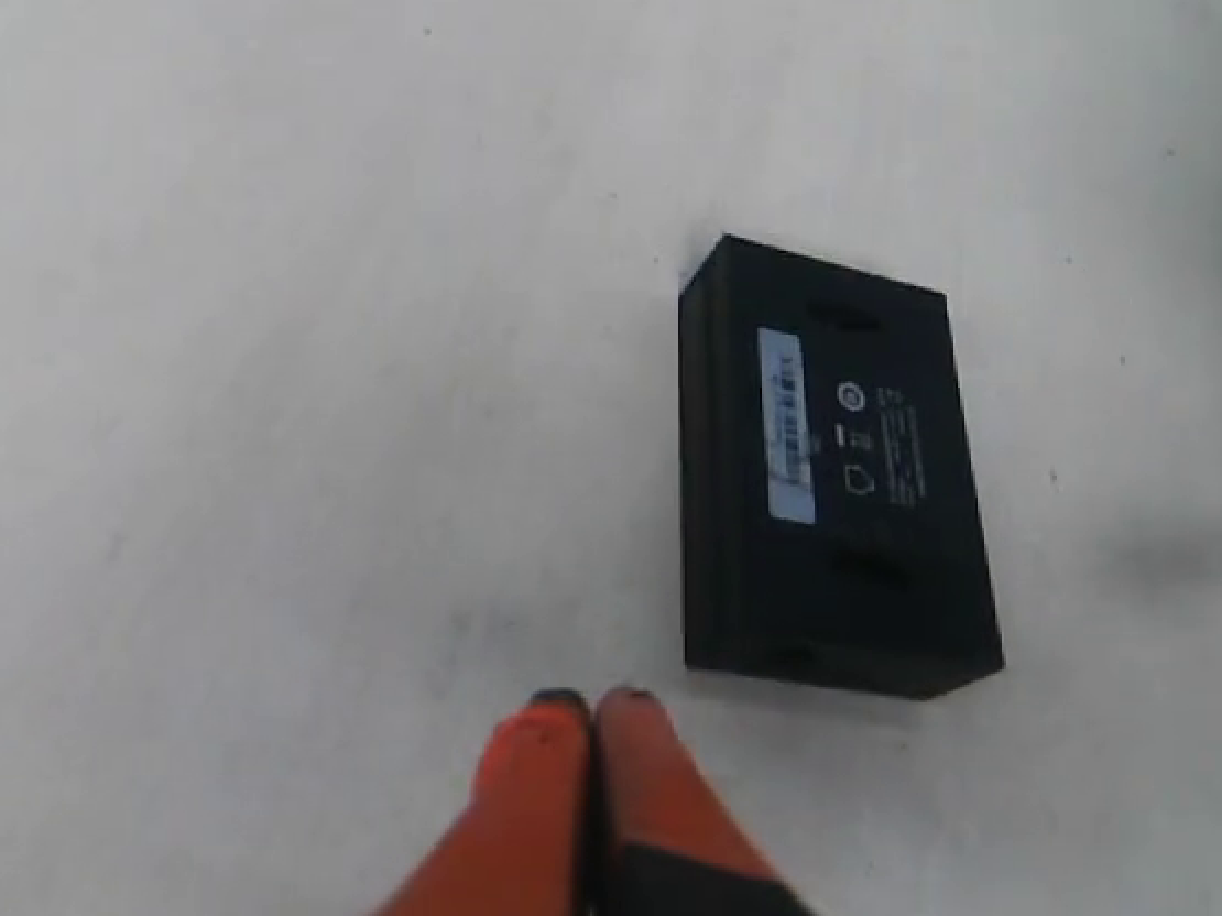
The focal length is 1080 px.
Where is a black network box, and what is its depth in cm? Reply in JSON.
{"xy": [833, 522], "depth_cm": 19.2}
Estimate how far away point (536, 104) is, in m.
0.249
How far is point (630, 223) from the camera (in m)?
0.243
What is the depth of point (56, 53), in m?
0.208
